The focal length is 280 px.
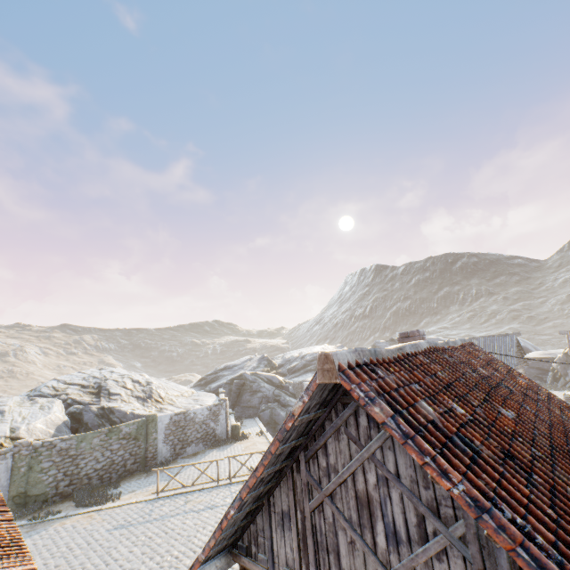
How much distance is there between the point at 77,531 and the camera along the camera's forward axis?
11.6 m

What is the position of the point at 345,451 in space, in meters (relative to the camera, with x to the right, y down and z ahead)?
(0.75, 2.08, 3.56)

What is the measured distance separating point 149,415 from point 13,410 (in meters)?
7.63

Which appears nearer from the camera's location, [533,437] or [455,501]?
[455,501]

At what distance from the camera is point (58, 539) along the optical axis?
1118cm

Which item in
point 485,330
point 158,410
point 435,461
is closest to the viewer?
point 435,461

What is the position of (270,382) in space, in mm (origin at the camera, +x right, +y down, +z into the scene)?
(-1748, 11602, 33906)

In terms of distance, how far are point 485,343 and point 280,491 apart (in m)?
31.1

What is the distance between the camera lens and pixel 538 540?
80.4 inches

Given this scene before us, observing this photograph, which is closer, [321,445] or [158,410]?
[321,445]

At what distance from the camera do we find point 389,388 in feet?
10.5

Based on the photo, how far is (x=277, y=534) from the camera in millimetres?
4098

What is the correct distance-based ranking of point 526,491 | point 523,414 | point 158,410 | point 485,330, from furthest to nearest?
point 485,330 > point 158,410 > point 523,414 > point 526,491

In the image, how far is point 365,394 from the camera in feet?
9.16

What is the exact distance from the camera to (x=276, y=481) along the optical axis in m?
4.14

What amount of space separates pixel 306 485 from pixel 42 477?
17.9 m

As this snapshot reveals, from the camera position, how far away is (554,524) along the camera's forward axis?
2359 millimetres

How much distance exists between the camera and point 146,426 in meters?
18.5

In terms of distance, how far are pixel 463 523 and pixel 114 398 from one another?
27490 mm

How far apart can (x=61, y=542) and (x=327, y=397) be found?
47.4ft

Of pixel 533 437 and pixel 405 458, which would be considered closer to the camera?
pixel 405 458

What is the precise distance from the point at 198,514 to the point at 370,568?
11.9 m

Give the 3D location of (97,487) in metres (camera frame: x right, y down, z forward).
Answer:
(-10.46, 11.31, 15.91)
